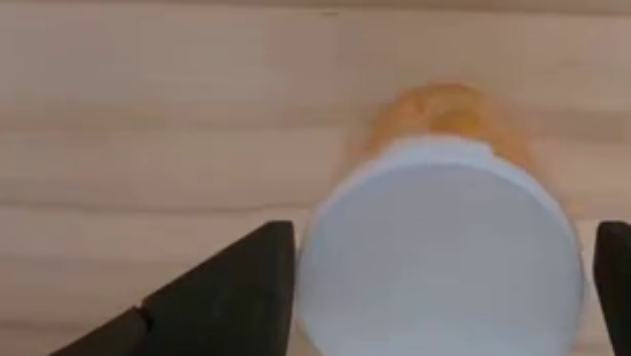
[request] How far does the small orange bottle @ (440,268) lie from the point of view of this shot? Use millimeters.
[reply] about 107 millimeters
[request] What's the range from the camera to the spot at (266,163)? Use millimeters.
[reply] about 179 millimeters
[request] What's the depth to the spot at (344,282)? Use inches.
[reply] about 4.3 inches
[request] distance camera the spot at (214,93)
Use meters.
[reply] about 0.175 meters
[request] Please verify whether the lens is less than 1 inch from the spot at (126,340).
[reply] no
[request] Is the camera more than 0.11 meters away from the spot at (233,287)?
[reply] no
